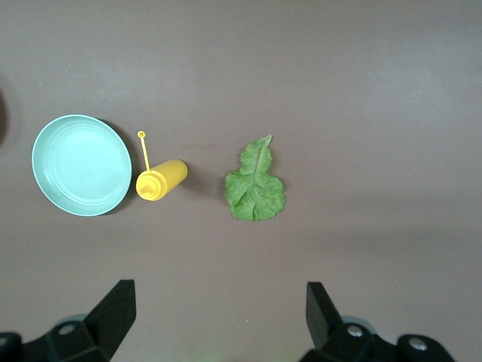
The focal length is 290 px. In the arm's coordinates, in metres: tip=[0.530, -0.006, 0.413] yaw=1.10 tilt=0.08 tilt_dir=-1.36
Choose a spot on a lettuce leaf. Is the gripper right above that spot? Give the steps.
Lettuce leaf: at (255, 185)
Going straight down, the gripper lands at: (248, 178)
Offset right in the picture ≈ 0.014 m
Offset up in the picture ≈ -0.014 m
Picture right, in the arm's axes = (cos(yaw), sin(yaw)) = (cos(1.10), sin(1.10)) = (0.454, 0.891)
Picture up, in the arm's axes = (-sin(yaw), cos(yaw)) = (-0.891, 0.454)
Move = offset right × picture right + offset up × picture up = 0.014 × (0.454, 0.891) + (-0.014) × (-0.891, 0.454) = (0.019, 0.006) m
Goal = tip + move = (0.530, -0.006) + (0.019, 0.006) = (0.549, 0.000) m
Distance to move = √(0.019² + 0.006²) = 0.01992 m
Lined up (within 0.02 m)? 0.01992 < 0.02, so yes
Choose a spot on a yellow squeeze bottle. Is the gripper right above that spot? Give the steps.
Yellow squeeze bottle: at (163, 179)
Going straight down, the gripper lands at: (248, 178)
Offset right in the picture ≈ -0.124 m
Offset up in the picture ≈ 0.017 m
Picture right, in the arm's axes = (cos(yaw), sin(yaw)) = (cos(1.10), sin(1.10)) = (0.454, 0.891)
Picture up, in the arm's axes = (-sin(yaw), cos(yaw)) = (-0.891, 0.454)
Move = offset right × picture right + offset up × picture up = -0.124 × (0.454, 0.891) + 0.017 × (-0.891, 0.454) = (-0.071, -0.103) m
Goal = tip + move = (0.530, -0.006) + (-0.071, -0.103) = (0.459, -0.109) m
Distance to move = √((-0.071)² + (-0.103)²) = 0.125 m
Lined up (within 0.02 m)? 0.125 ≥ 0.02, so no
